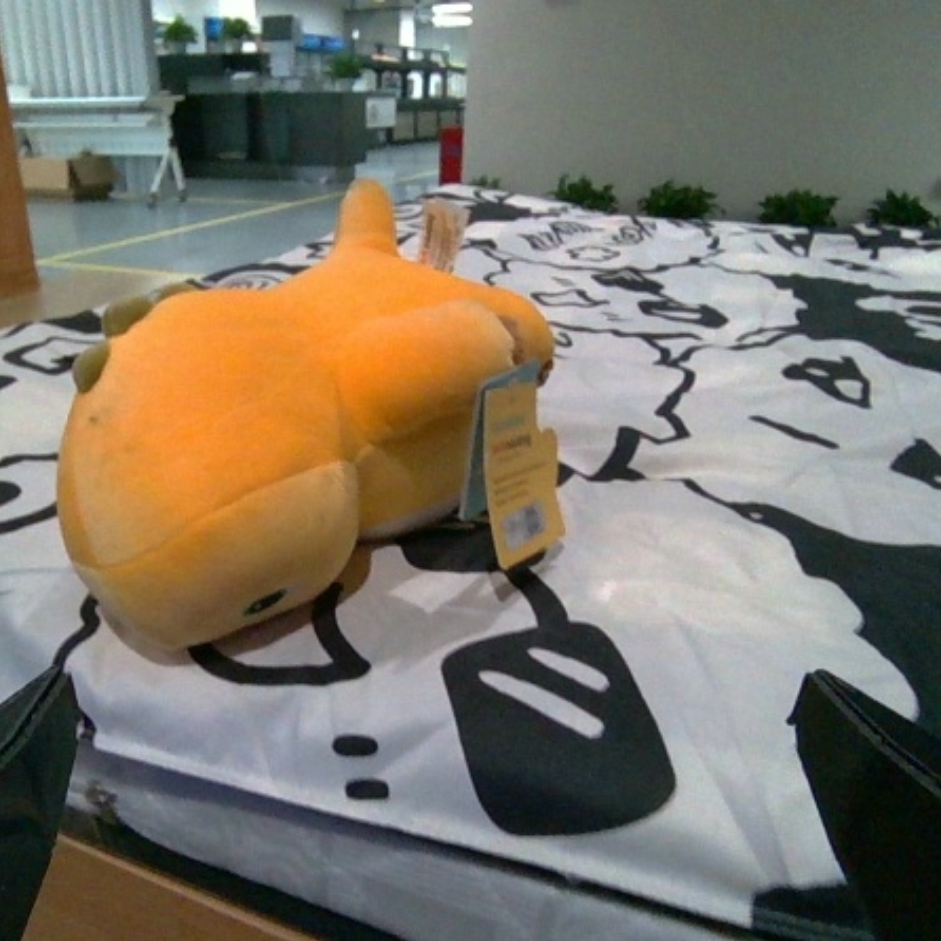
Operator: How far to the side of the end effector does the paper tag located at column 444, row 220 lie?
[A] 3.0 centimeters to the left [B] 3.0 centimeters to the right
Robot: [B] 3.0 centimeters to the right
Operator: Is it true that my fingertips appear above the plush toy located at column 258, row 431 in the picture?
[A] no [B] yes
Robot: [A] no
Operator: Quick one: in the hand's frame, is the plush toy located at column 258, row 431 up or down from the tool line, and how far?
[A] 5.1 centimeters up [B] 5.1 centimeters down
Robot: [B] 5.1 centimeters down
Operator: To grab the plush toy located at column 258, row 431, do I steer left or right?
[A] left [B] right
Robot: [A] left
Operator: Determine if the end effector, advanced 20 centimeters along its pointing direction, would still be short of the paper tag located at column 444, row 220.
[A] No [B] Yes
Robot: [B] Yes
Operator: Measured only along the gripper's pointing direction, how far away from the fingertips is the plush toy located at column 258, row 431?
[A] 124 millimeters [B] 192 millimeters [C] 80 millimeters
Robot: [B] 192 millimeters
